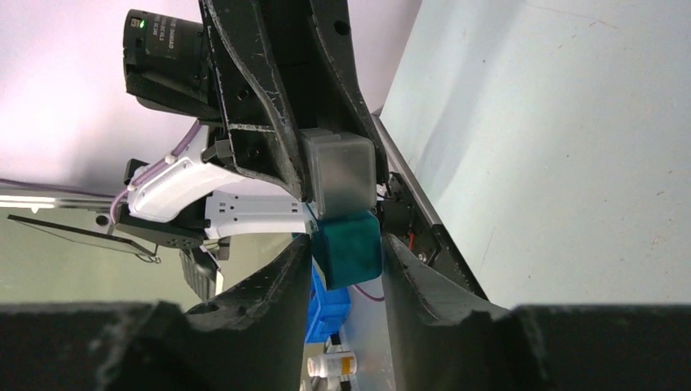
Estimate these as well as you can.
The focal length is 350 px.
please estimate depth for the orange label located at 334,364
0.787m

please estimate depth for the blue bin located at 331,314
0.859m

please estimate depth for the surface at 142,133
0.722m

please estimate depth for the surface at 433,274
0.096m

please estimate depth for the surface at 217,149
0.303m

please estimate depth for the surface at 479,103
0.479m

